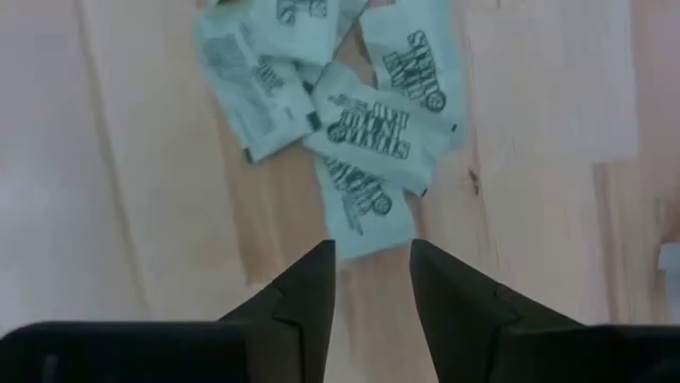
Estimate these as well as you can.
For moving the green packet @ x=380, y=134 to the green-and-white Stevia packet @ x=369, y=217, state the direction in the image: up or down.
down
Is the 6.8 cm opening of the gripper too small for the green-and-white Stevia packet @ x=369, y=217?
no
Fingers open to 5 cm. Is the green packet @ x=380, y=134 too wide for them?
no
